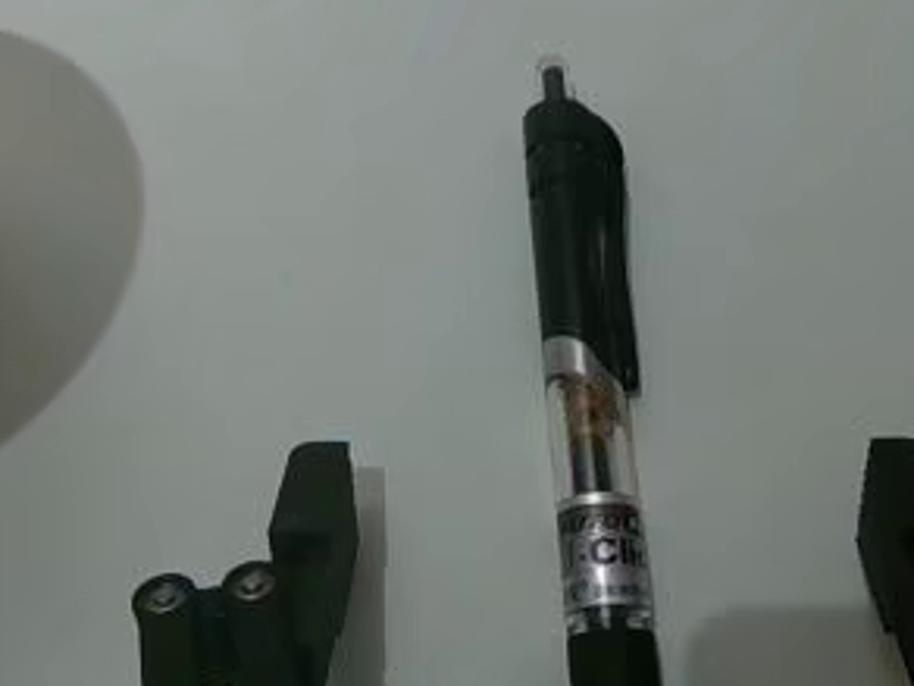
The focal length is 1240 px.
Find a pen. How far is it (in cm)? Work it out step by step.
Location: (577, 192)
Edge pixels: (546, 397), (637, 391)
Size in pixels = √((637 - 546)² + (397 - 391)²) = 91 px
True size ≈ 1.4 cm
Depth = focal length · true size / size in pixels = 1240 · 1.4 / 91 = 19.1 cm
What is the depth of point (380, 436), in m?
0.19
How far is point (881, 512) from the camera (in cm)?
16.4
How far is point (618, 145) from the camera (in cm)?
21.1
